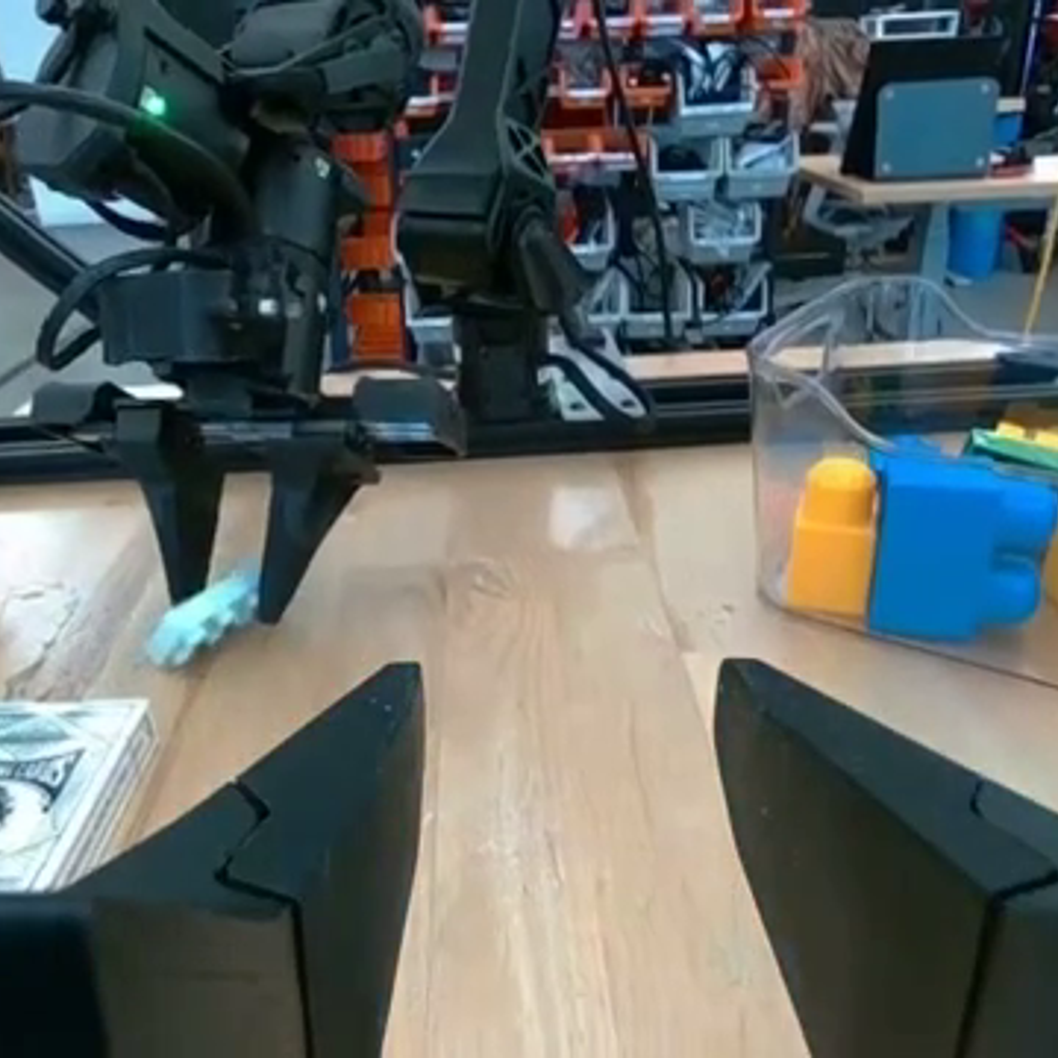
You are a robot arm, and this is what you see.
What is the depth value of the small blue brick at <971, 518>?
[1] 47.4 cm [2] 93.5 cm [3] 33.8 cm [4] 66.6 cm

3

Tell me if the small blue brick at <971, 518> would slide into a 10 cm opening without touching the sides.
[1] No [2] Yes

2

